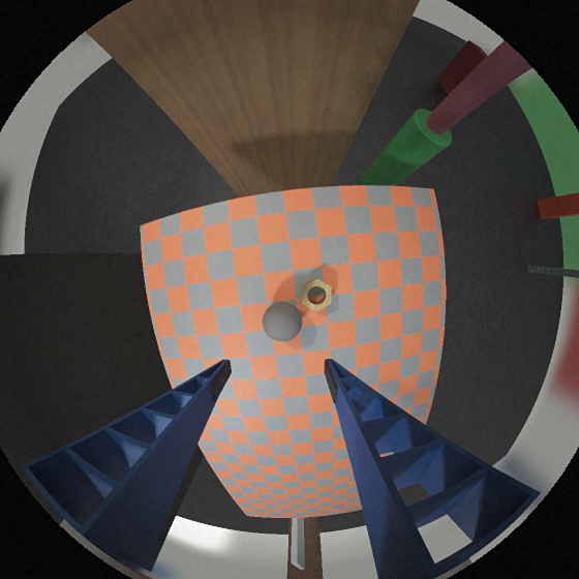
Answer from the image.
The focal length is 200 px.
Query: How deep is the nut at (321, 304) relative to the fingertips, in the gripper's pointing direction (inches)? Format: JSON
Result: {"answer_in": 5.7}
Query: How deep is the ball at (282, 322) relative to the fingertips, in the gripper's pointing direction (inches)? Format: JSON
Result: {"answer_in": 4.6}
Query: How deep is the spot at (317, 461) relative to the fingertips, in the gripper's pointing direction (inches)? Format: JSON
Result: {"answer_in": 6.7}
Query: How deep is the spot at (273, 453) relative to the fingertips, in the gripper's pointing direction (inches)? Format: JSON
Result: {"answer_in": 6.8}
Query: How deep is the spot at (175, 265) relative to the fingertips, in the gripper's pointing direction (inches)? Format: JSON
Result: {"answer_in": 6.7}
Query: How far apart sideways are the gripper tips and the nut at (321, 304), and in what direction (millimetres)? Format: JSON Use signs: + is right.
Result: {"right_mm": 49}
